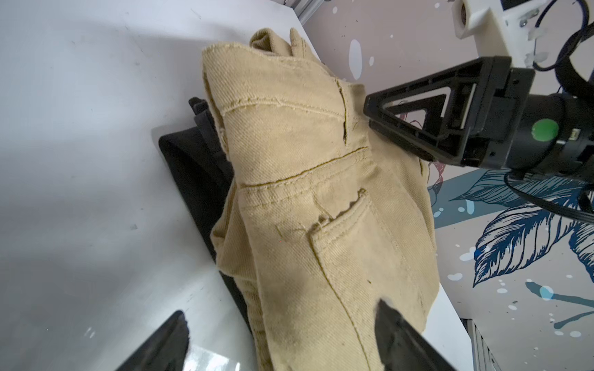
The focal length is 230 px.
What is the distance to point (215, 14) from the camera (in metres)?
0.259

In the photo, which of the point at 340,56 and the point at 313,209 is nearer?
the point at 313,209

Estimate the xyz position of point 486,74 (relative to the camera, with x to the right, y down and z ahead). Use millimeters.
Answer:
(122, -67, 159)

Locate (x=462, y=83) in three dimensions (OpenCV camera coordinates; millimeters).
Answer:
(114, -66, 168)

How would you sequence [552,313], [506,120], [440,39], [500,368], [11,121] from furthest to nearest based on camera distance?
[500,368] > [552,313] > [440,39] > [506,120] > [11,121]

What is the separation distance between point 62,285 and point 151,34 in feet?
0.602

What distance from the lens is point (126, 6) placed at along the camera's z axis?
0.585 feet

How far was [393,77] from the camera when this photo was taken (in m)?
0.444

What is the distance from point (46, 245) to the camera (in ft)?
0.331

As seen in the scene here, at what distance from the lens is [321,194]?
143 mm

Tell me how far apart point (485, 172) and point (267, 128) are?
0.464 metres

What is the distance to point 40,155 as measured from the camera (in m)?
0.110

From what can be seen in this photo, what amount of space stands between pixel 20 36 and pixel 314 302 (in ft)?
0.699

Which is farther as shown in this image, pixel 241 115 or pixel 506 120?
pixel 506 120

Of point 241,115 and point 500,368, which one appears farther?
point 500,368

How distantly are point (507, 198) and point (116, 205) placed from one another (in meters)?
0.557

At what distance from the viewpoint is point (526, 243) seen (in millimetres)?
438

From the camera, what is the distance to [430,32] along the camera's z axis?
396 millimetres

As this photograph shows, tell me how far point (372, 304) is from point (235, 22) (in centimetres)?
31.6

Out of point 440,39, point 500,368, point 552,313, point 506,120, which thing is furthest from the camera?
point 500,368

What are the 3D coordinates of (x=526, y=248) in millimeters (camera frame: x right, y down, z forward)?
(408, 107, 440)

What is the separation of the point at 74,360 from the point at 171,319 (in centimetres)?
6.1

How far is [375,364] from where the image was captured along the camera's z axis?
0.130 meters
